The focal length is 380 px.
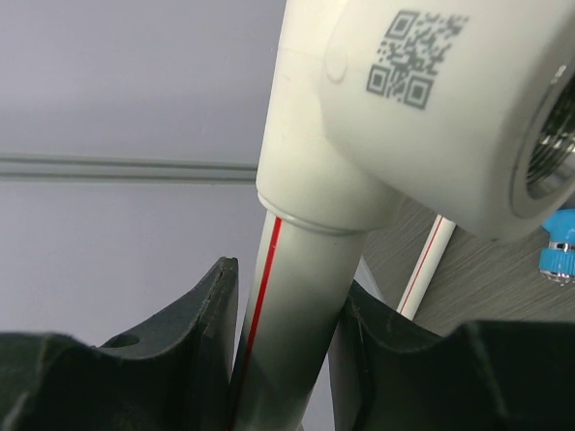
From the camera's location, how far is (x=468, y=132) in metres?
0.048

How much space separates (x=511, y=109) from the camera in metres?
0.044

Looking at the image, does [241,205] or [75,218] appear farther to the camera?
[241,205]

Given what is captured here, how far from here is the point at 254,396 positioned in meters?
0.105

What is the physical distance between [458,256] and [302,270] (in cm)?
45.2

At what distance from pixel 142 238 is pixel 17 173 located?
0.192 meters

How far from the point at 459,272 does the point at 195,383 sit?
474mm

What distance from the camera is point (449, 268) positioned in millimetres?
493

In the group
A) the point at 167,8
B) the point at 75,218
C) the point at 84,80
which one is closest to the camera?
the point at 167,8

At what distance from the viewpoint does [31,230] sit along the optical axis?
509mm

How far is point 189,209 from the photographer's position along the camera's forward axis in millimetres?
638

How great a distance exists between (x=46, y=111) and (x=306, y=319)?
0.546m

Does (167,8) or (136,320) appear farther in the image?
(136,320)

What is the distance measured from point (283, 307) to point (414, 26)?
6.5 cm

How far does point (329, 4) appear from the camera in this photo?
0.062 metres

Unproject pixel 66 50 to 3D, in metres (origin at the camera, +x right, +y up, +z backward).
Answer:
(-0.261, 0.195, -0.449)

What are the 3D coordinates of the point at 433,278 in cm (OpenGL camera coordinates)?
(20.0, -8.7, -51.6)

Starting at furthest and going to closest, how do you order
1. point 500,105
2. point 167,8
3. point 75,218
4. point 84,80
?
point 75,218
point 84,80
point 167,8
point 500,105

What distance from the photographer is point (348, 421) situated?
0.084 meters

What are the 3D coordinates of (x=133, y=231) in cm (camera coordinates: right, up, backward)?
(-23.2, -2.4, -57.1)

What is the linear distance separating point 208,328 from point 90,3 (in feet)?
1.535

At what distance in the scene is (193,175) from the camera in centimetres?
66.3

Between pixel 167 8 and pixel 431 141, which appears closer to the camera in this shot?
pixel 431 141
